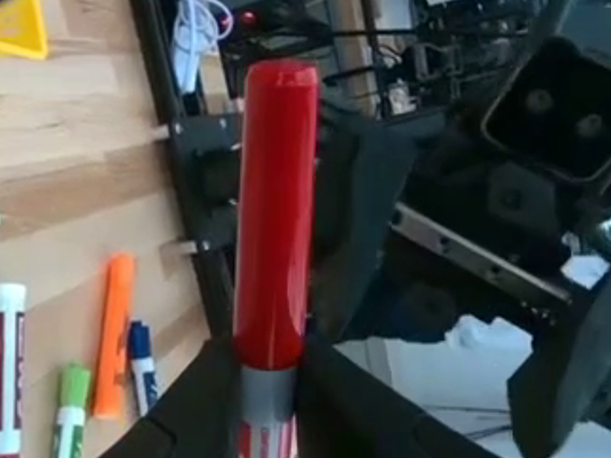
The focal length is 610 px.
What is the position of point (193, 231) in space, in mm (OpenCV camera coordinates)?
(-105, 3, 562)

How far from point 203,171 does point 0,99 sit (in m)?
0.23

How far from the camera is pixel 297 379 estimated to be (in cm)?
9.9

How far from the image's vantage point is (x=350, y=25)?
178.0 cm

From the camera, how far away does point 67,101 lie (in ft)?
1.41

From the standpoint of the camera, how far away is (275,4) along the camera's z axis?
6.727 ft

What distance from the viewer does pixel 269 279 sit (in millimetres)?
94

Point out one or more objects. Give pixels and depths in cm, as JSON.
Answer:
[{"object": "pale barrel", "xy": [254, 438], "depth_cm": 9.8}, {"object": "red marker", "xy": [271, 218], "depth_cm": 9.2}]

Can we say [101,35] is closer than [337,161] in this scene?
No

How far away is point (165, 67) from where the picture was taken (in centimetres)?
55.2

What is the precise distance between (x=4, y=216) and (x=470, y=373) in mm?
4348

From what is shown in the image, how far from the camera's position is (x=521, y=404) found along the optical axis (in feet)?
0.60

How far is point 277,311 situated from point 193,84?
1.729 feet

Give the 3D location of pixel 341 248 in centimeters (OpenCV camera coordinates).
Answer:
(1.0, 0.6, 18.4)

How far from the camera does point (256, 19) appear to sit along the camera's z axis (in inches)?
98.08

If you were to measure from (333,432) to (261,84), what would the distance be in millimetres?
48

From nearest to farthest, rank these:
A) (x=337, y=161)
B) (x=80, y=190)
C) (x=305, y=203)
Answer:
1. (x=305, y=203)
2. (x=337, y=161)
3. (x=80, y=190)

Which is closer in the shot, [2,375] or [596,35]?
[596,35]
